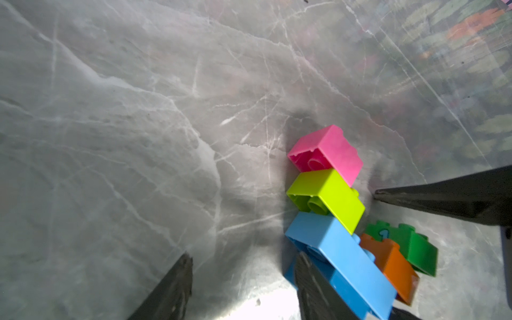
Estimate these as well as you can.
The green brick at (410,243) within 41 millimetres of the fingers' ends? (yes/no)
No
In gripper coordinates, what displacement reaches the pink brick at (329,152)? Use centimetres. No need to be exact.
Right by 5 centimetres; up by 5 centimetres; forward by 3 centimetres
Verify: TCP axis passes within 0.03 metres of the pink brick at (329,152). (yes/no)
No
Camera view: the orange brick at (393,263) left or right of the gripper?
Right
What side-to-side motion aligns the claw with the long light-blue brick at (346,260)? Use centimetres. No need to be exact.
Right by 5 centimetres
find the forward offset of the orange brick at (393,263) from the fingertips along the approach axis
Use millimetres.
About 5 millimetres
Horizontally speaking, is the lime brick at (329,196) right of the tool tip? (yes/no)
Yes
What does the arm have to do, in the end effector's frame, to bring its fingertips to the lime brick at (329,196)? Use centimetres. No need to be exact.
Right by 4 centimetres; up by 3 centimetres; forward by 1 centimetre
